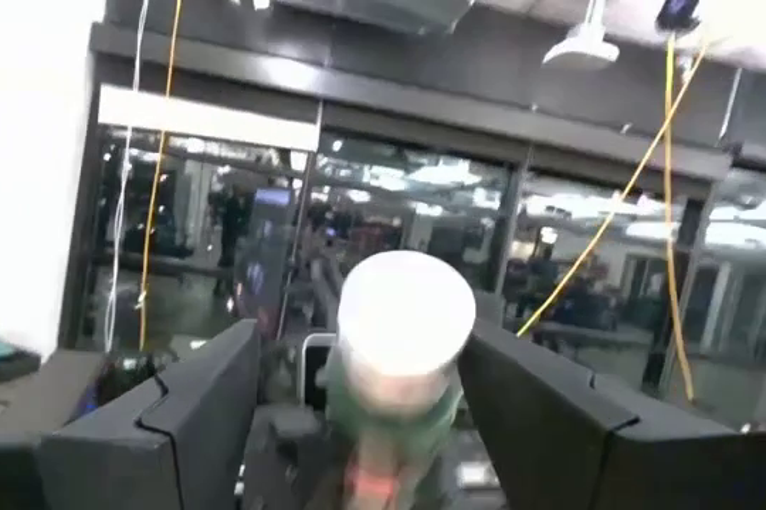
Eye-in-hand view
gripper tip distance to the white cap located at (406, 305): 17 mm
